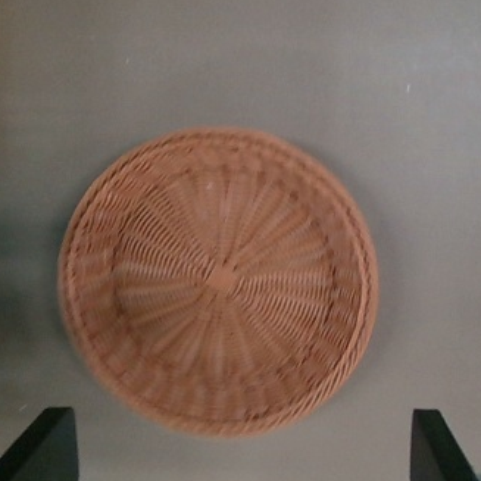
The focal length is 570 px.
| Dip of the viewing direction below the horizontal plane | 78° |
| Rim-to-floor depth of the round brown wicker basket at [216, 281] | 1.8 in |
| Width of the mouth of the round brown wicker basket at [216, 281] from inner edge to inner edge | 10.8 in |
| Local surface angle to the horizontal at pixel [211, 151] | 57° |
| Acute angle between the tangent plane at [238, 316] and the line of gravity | 89° |
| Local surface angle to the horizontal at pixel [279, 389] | 50° |
